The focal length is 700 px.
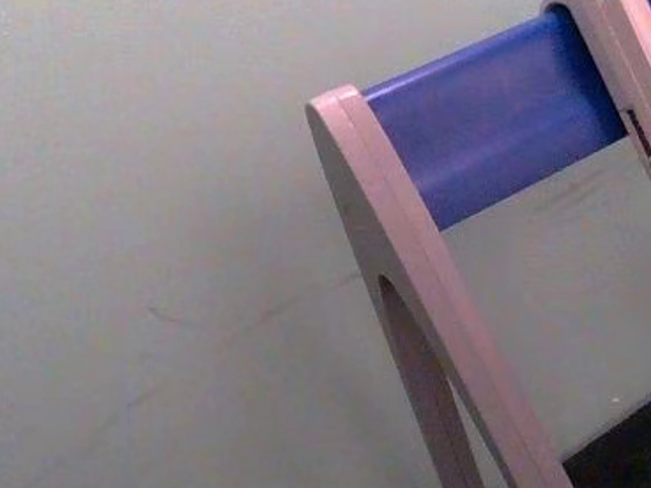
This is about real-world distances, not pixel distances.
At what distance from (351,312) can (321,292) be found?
0.021 m

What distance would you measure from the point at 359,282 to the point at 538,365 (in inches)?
4.99

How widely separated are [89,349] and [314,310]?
0.117 m

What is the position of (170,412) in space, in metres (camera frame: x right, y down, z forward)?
(-0.082, 0.091, 0.386)

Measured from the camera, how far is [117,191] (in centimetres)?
36.2

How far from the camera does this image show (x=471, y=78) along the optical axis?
0.689 ft

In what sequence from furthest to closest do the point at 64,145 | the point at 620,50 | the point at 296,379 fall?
1. the point at 296,379
2. the point at 64,145
3. the point at 620,50

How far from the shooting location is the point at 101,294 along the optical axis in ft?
1.209

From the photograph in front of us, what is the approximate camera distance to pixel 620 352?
0.430 m

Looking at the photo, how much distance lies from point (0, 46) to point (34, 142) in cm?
4.5

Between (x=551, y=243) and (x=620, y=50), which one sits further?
(x=551, y=243)

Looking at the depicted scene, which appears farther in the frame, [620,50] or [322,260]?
[322,260]

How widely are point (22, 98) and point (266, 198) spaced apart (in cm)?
12.3

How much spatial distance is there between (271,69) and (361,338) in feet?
0.510

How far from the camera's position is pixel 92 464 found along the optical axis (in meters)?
0.382

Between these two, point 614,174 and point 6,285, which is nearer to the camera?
point 6,285

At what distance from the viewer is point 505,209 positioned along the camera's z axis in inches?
15.89

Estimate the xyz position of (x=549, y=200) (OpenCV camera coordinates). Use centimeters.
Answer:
(13.5, -2.6, 40.9)

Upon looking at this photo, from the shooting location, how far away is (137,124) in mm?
358

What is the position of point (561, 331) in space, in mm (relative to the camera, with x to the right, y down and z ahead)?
(147, 55, 421)

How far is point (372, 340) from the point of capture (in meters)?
0.403

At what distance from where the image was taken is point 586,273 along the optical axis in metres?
0.421

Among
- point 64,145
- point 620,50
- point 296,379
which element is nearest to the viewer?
point 620,50
